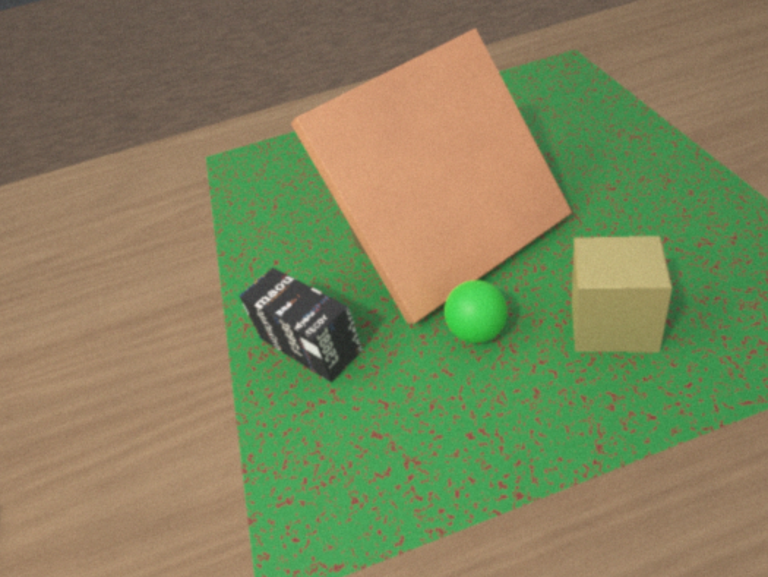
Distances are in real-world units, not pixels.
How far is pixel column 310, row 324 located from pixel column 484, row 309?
4.2 inches

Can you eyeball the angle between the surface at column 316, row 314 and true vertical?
90°

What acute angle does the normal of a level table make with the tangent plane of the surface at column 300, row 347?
0°

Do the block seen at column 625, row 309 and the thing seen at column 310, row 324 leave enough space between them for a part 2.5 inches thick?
yes

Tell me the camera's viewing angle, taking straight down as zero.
45°

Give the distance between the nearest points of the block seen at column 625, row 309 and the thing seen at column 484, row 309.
1.6 inches

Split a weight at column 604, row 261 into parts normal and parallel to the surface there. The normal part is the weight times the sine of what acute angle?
90°

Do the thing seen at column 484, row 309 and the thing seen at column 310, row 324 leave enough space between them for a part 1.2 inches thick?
yes

